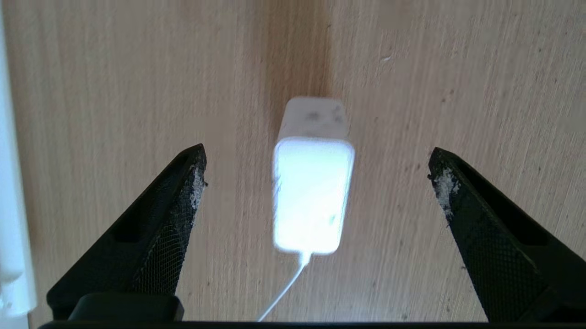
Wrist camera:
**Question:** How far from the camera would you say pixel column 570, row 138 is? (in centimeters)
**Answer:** 17.6 centimeters

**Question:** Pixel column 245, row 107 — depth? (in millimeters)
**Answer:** 190 millimeters

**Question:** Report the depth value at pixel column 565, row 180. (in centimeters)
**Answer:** 18.2 centimeters

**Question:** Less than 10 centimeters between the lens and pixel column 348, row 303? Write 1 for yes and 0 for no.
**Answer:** 0

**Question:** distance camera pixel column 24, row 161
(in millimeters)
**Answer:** 212 millimeters

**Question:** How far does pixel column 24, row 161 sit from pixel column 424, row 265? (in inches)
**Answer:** 11.4 inches

